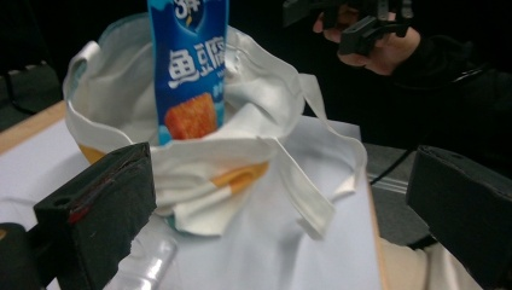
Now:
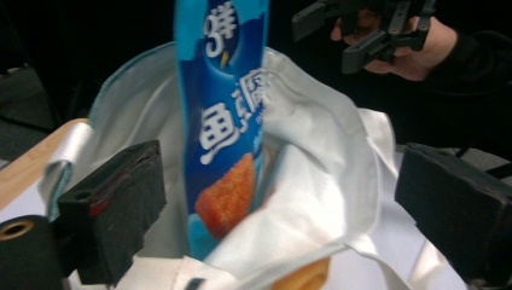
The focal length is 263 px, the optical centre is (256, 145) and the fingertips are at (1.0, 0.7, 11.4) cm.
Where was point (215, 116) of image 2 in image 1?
[181, 58]
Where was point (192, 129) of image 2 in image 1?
[162, 59]
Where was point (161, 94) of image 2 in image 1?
[147, 52]
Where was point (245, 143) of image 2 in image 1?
[205, 84]
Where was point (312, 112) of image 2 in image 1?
[269, 81]
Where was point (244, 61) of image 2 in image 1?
[208, 29]
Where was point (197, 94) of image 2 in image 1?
[166, 38]
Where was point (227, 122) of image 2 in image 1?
[190, 65]
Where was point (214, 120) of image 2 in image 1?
[180, 60]
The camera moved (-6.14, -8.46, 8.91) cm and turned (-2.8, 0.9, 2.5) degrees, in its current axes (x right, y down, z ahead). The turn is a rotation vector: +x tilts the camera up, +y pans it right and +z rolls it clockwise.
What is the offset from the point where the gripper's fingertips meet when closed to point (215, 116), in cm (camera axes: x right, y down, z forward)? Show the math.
Match in image 1: (181, 58)
Lens distortion: small
With the camera's turn undone = (181, 58) rotated by (2.8, -0.9, -2.5) degrees = (171, 47)
Parallax in y = 47 − 116 = -69 px
Pixels from centre = 47 − 145 = -98 px
Depth = (focal length × move down − pixels from centre × move ahead) / parallax = (263 × (-8.46) − (-98) × 8.91) / (-69) = (-2224.98 − (-873.18)) / (-69) = -1351.8 / (-69) = 19.6 cm
Right of the camera = (x − centre x) × depth / focal length = (215 − 256) × 19.6 / 263 = -3.1 cm
Down from the camera = (y − centre y) × depth / focal length = (116 − 145) × 19.6 / 263 = -2.2 cm
From the fingertips = (right, down, depth) − fingertips = (-3.1, -2.2, 19.6) − (1.0, 0.7, 11.4) = (-4.1, -2.9, 8.2) cm
Is that point where the fingertips would close? no
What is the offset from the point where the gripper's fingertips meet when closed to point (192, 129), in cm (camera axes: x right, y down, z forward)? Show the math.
Match in image 1: (162, 59)
Lens distortion: small
With the camera's turn undone = (162, 59) rotated by (2.8, -0.9, -2.5) degrees = (152, 48)
Parallax in y = 48 − 129 = -81 px
Pixels from centre = 48 − 145 = -97 px
Depth = (focal length × move down − pixels from centre × move ahead) / parallax = (263 × (-8.46) − (-97) × 8.91) / (-81) = (-2224.98 − (-864.27)) / (-81) = -1360.71 / (-81) = 16.8 cm
Right of the camera = (x − centre x) × depth / focal length = (192 − 256) × 16.8 / 263 = -4.1 cm
Down from the camera = (y − centre y) × depth / focal length = (129 − 145) × 16.8 / 263 = -1.0 cm
From the fingertips = (right, down, depth) − fingertips = (-4.1, -1.0, 16.8) − (1.0, 0.7, 11.4) = (-5.1, -1.7, 5.4) cm
Is that point where the fingertips would close? no
